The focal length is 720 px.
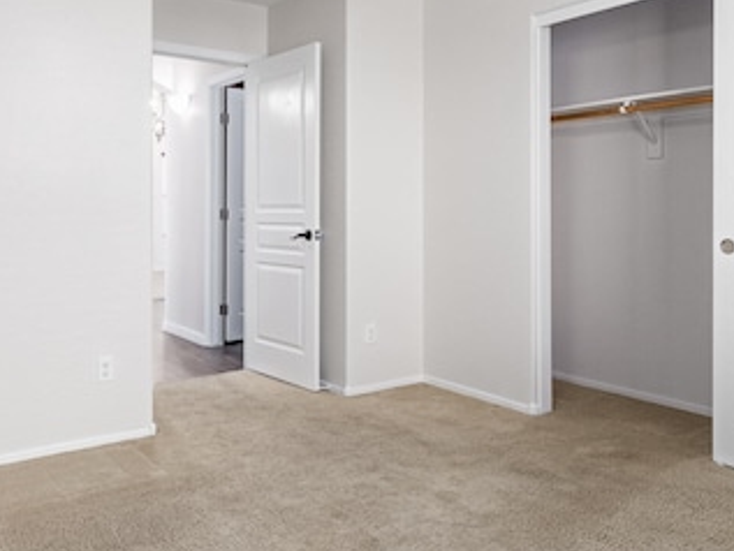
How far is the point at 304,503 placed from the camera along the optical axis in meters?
2.77

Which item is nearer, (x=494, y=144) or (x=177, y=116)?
(x=494, y=144)

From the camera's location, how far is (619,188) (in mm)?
4348

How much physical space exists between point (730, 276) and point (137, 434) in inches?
110

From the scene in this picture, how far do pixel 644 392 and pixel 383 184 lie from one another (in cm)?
196

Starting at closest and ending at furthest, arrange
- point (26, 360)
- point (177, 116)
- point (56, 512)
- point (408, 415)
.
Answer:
1. point (56, 512)
2. point (26, 360)
3. point (408, 415)
4. point (177, 116)

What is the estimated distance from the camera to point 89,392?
339cm

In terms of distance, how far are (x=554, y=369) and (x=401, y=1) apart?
2.58 metres

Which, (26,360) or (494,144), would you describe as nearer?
(26,360)

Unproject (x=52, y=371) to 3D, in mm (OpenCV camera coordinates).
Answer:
(-1434, 427, 3277)

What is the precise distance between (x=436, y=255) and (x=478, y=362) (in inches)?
27.7

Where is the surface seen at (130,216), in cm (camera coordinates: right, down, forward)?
(-115, -29, 344)

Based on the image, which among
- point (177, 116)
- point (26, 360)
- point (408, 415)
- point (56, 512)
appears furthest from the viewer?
point (177, 116)

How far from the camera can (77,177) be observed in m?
3.28

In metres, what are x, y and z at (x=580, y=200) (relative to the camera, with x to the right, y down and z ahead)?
(1.34, -0.49, 4.57)

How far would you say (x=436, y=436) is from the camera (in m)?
3.59

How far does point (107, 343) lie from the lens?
3424 mm

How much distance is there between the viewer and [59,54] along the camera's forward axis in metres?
3.17

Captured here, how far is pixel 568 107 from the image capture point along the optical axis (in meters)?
4.40

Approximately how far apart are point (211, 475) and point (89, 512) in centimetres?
53

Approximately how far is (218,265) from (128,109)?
8.69 ft

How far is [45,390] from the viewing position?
3264mm

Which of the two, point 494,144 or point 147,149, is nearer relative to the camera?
point 147,149
